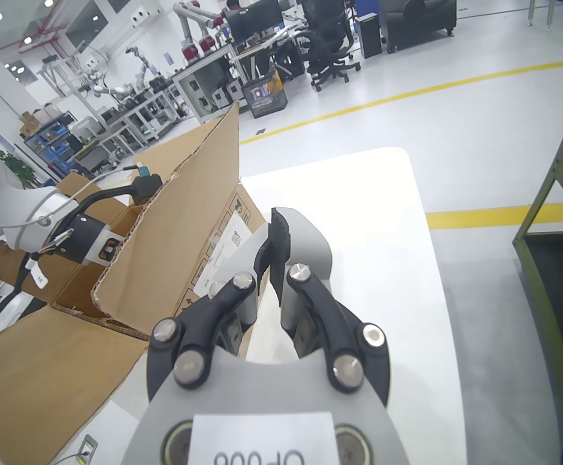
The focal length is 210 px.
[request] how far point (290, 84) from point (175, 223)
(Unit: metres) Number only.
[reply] 3.71
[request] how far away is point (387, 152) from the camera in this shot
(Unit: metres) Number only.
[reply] 0.46
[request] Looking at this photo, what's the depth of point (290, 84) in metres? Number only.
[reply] 3.18
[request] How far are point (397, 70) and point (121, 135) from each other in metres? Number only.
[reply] 4.81
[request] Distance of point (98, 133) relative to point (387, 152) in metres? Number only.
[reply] 5.52
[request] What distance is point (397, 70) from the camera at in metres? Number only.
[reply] 2.14
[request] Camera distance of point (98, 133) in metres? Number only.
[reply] 4.09
